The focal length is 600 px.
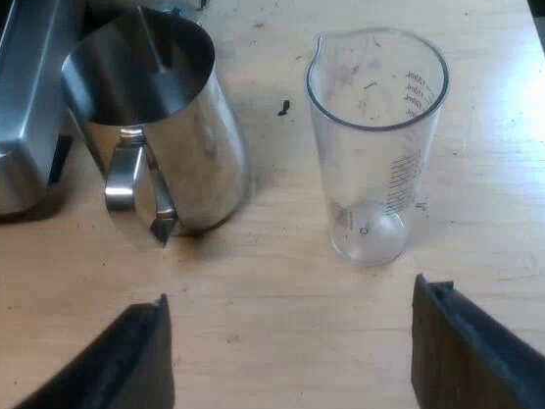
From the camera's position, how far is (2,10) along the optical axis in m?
0.366

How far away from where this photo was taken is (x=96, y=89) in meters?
0.295

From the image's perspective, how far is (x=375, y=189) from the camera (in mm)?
250

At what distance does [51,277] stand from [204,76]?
0.456 feet

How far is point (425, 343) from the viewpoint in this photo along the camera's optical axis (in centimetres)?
11.6

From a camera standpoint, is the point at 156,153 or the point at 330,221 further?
the point at 330,221

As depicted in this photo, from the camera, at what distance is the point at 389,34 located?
9.36 inches

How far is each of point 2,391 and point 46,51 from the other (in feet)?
0.619

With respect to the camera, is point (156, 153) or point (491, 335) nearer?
point (491, 335)

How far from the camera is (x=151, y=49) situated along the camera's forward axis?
0.311m

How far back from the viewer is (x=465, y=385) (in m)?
0.096

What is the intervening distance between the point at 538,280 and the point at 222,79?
0.746ft

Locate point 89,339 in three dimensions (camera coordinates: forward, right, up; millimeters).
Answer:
(304, -92, -68)

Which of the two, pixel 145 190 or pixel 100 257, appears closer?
pixel 145 190

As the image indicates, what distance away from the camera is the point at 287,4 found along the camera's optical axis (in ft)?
1.420

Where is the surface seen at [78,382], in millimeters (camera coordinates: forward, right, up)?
(84, -27, -25)

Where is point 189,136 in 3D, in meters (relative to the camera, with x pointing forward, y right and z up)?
(0.271, -0.037, 0.031)

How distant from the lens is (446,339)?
4.09 inches

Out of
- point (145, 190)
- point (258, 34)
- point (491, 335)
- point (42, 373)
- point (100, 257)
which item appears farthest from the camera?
point (258, 34)

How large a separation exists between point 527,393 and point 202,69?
0.793 feet

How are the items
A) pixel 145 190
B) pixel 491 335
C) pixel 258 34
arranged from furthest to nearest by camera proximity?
pixel 258 34, pixel 145 190, pixel 491 335

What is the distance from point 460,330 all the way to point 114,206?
0.588 feet

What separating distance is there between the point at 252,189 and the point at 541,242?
0.157 m
